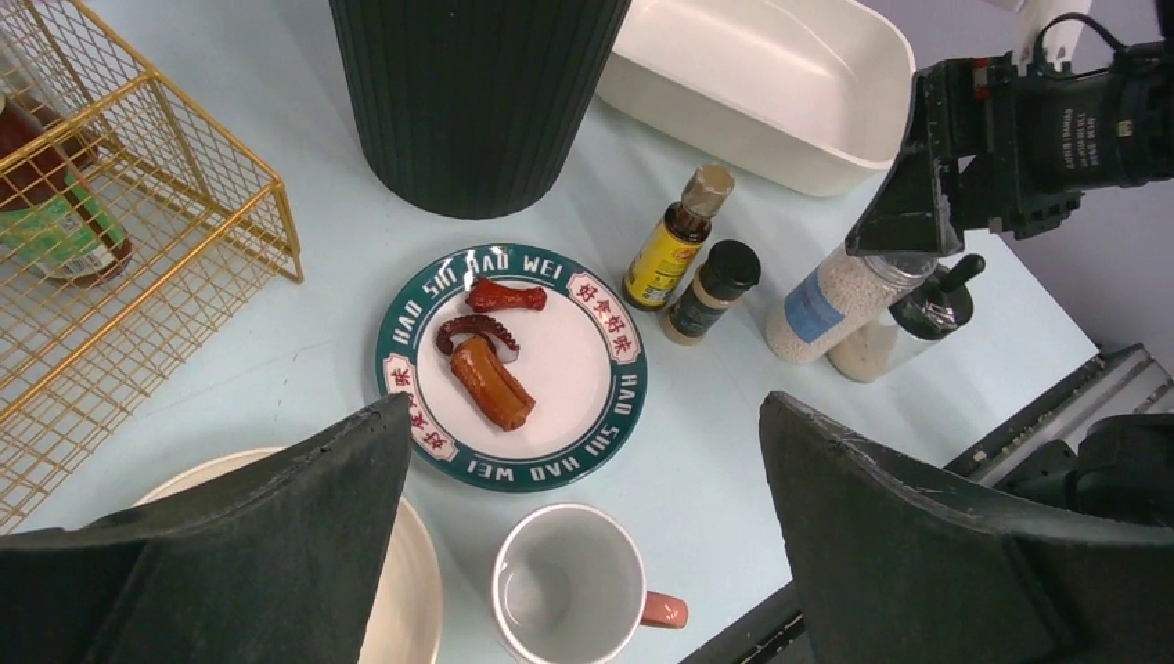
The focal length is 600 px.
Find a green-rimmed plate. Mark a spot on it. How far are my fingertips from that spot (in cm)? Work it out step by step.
Where the fingertips would meet: pixel (584, 409), depth ≈ 14.9 cm
Green-rimmed plate: pixel (580, 370), depth ≈ 46.8 cm
Ahead = object depth - fingertip depth = 46.8 - 14.9 = 31.9 cm
Right of the fingertips ≈ -0.7 cm
Down from the fingertips ≈ 1.0 cm
Straight-line distance = √(ahead² + right² + down²) = √(31.9² + (-0.7)² + 1.0²) = 31.9 cm
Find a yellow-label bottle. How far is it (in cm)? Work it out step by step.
Location: (658, 269)
Edge pixels: (657, 223), (698, 249)
Apparent size = √((698 - 657)² + (249 - 223)²) = 49 px
True size ≈ 3.5 cm
Distance = focal length × true size / apparent size = 600 × 3.5 / 49 = 42.9 cm
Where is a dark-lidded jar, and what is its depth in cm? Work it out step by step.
Location: (727, 275)
Edge pixels: (693, 276), (725, 308)
Apparent size = √((725 - 693)² + (308 - 276)²) = 45 px
True size ≈ 3.4 cm
Distance = focal length × true size / apparent size = 600 × 3.4 / 45 = 45.3 cm
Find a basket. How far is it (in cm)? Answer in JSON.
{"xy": [96, 339], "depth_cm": 30.7}
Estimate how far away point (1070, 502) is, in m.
0.437
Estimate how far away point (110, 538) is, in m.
0.063
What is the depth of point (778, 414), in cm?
13.4
